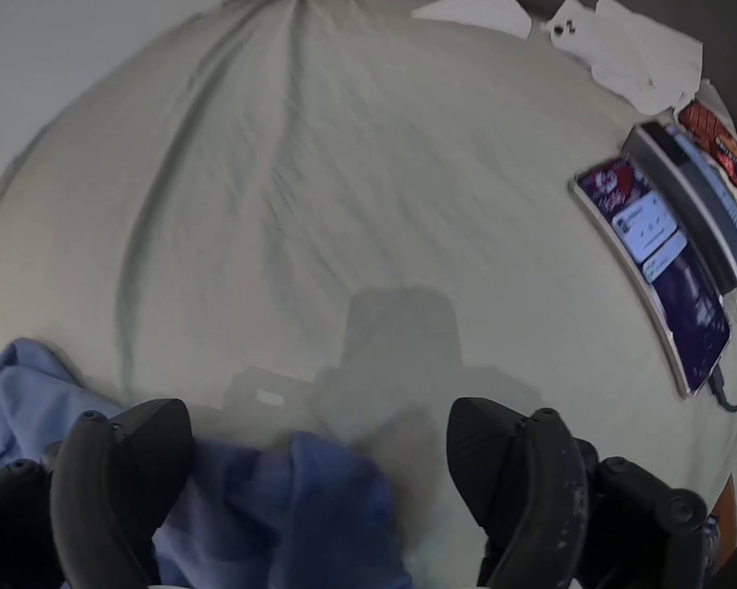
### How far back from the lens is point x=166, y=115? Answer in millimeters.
260 mm

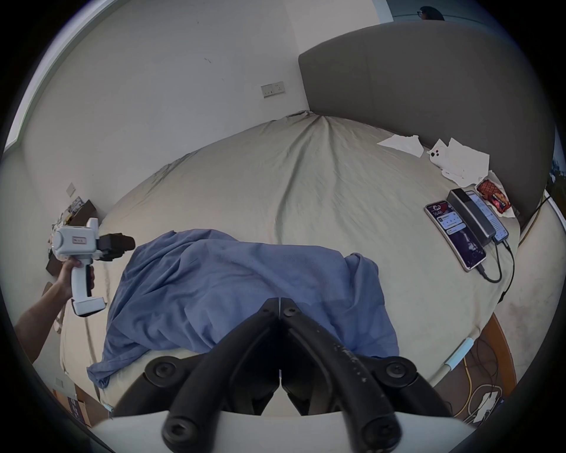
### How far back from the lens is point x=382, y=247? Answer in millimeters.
237 mm

